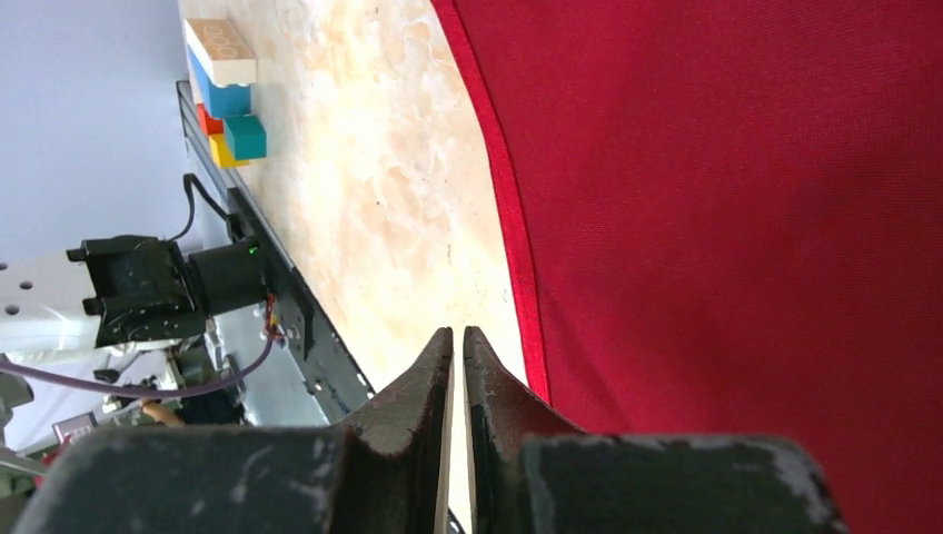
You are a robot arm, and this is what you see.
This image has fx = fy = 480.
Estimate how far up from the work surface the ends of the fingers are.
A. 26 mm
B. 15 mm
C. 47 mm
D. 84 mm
C.
